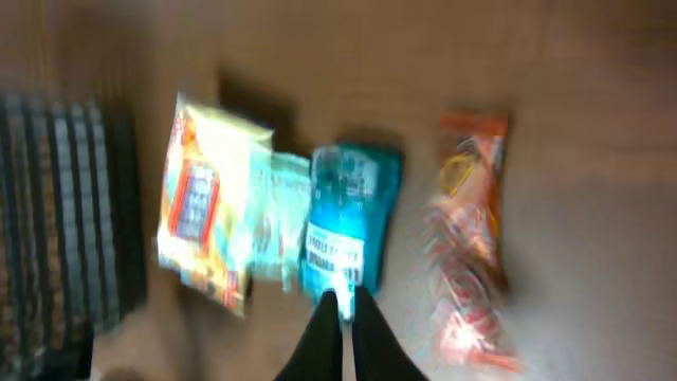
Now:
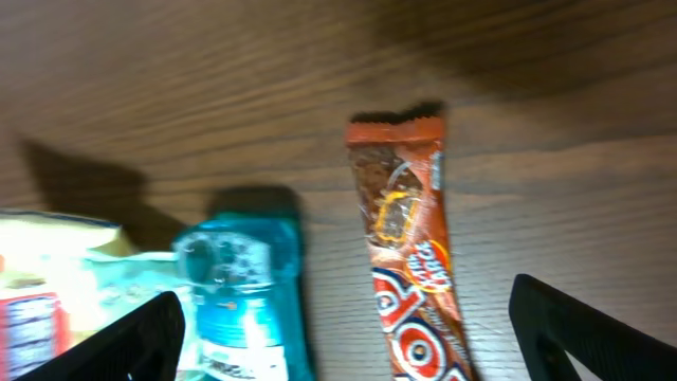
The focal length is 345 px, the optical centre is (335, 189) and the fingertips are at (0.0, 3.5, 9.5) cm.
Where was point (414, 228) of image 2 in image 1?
[470, 186]
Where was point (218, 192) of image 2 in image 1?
[347, 126]
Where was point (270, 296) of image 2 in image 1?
[368, 203]
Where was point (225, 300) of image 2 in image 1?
[336, 197]
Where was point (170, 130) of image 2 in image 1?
[326, 75]
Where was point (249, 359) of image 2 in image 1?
[338, 242]
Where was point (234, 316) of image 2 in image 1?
[338, 210]
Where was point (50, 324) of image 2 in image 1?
[210, 187]
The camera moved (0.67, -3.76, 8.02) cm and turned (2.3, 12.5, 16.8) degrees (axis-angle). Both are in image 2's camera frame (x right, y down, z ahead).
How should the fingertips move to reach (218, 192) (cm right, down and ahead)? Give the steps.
In image 1: (347, 126)
Lens distortion: small
Without the rotation = (347, 126) rotated by (-2.3, -12.5, -16.8) degrees = (255, 149)
Parallax in y = 149 − 192 = -43 px
Pixels from centre = 149 − 189 = -40 px
Depth = (focal length × move down − pixels from centre × move ahead) / parallax = (345 × (-3.76) − (-40) × 8.02) / (-43) = (-1297.2 − (-320.8)) / (-43) = -976.4 / (-43) = 22.7 cm
Right of the camera = (x − centre x) × depth / focal length = (218 − 335) × 22.7 / 345 = -7.7 cm
Down from the camera = (y − centre y) × depth / focal length = (192 − 189) × 22.7 / 345 = 0.2 cm
Offset = (right, down, depth) − fingertips = (-7.7, 0.2, 22.7) − (0.0, 3.5, 9.5) = (-7.7, -3.3, 13.2) cm
If I closed now, would that point be between the fingertips? no
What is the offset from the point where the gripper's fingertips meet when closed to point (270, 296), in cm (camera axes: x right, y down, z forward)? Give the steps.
In image 1: (368, 203)
Lens distortion: small
Without the rotation = (368, 203) rotated by (-2.3, -12.5, -16.8) degrees = (298, 218)
Parallax in y = 218 − 296 = -78 px
Pixels from centre = 218 − 189 = 29 px
Depth = (focal length × move down − pixels from centre × move ahead) / parallax = (345 × (-3.76) − 29 × 8.02) / (-78) = (-1297.2 − 232.58) / (-78) = -1529.78 / (-78) = 19.6 cm
Right of the camera = (x − centre x) × depth / focal length = (270 − 335) × 19.6 / 345 = -3.7 cm
Down from the camera = (y − centre y) × depth / focal length = (296 − 189) × 19.6 / 345 = 6.1 cm
Offset = (right, down, depth) − fingertips = (-3.7, 6.1, 19.6) − (0.0, 3.5, 9.5) = (-3.7, 2.6, 10.1) cm
If I closed now, would that point be between the fingertips? no
